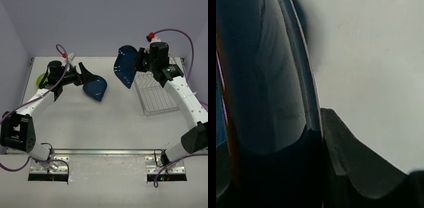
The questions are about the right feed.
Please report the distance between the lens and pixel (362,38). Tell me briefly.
Estimated at 17.9 inches.
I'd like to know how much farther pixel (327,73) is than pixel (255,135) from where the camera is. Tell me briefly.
14.9 inches farther.
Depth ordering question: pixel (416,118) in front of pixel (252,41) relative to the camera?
no
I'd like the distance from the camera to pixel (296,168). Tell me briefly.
3.9 inches or so.
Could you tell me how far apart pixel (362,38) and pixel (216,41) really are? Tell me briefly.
approx 15.1 inches
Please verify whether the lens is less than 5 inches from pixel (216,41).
yes
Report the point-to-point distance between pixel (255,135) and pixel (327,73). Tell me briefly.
15.1 inches
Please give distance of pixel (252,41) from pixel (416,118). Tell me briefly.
Roughly 14.3 inches in a straight line.
